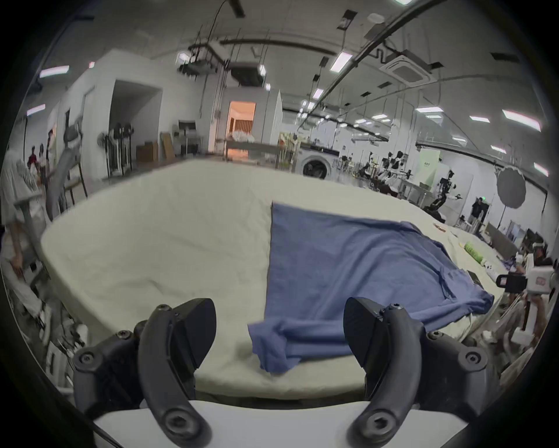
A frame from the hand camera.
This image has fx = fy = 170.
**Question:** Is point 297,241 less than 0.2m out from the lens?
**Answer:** No

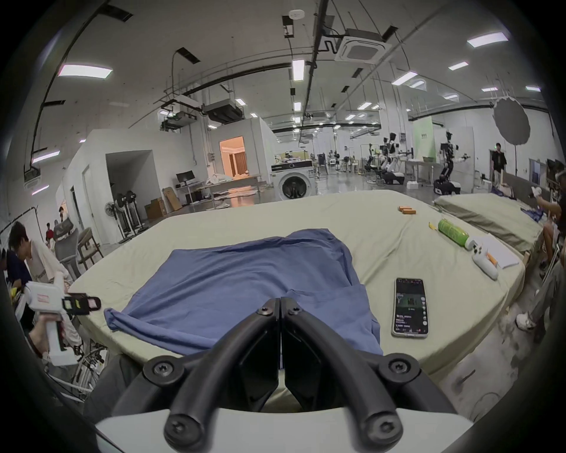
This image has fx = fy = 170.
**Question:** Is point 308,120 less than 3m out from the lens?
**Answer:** No

